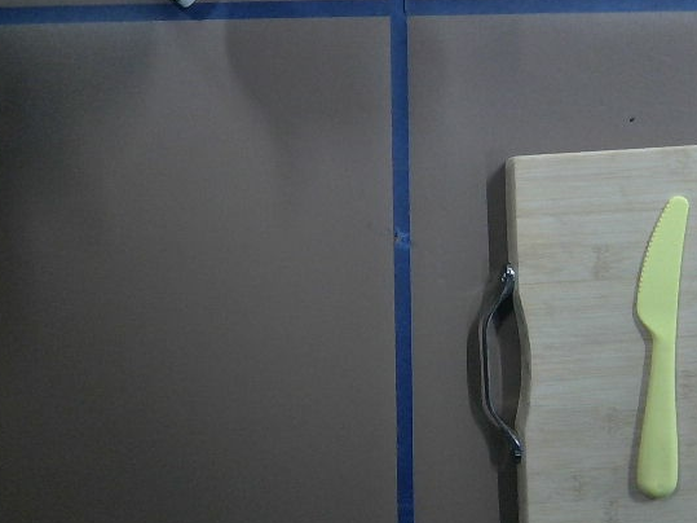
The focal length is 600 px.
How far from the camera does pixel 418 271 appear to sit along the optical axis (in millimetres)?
351

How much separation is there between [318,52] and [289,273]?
12.9 cm

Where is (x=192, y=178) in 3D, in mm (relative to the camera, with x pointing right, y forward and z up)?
(-90, 348, 48)

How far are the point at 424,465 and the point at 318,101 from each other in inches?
8.75

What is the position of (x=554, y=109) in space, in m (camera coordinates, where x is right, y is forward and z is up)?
(0.119, 0.347, 0.088)

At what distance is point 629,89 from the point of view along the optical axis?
0.347 meters

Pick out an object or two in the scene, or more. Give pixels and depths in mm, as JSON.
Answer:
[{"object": "yellow knife", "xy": [661, 344], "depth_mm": 337}]

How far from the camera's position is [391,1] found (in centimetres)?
34.6

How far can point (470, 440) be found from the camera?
355 mm

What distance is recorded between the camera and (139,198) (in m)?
0.348

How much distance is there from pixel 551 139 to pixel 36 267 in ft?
1.009

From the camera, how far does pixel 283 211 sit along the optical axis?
0.349m

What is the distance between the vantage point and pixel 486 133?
0.348m

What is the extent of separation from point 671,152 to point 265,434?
0.925ft

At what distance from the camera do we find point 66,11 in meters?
0.343
